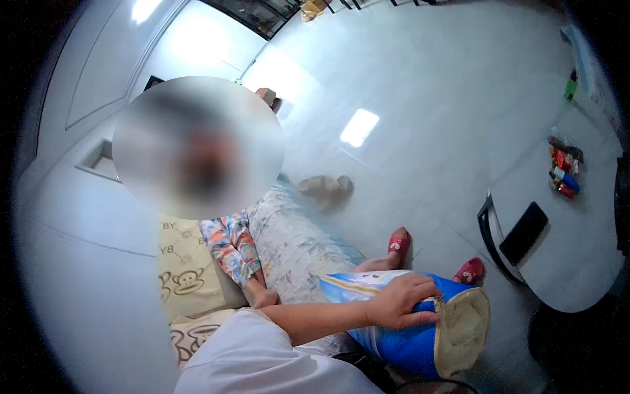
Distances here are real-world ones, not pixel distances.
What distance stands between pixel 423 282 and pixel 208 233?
111.1 centimetres

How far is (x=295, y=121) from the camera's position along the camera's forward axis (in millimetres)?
1887

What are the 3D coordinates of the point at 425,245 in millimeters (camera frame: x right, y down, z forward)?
(477, 195, 855)

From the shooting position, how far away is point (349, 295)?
39.3 cm

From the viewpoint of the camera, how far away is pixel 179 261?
101.6cm

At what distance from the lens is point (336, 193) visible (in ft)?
3.959

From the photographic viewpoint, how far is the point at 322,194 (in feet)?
4.078

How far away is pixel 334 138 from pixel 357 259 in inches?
40.28

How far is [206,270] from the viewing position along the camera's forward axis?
1.045 m

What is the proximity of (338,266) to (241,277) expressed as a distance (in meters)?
0.455

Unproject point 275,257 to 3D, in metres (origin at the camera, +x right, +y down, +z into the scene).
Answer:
(-0.220, 0.241, 0.866)

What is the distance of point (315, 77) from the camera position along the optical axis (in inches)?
80.06

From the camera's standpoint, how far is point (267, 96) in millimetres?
1982

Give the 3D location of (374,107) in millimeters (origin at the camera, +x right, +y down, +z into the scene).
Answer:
(376, -721, 1352)

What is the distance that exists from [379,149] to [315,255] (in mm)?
771

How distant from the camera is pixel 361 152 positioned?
1.260 meters

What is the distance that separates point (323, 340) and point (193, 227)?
4.114 ft
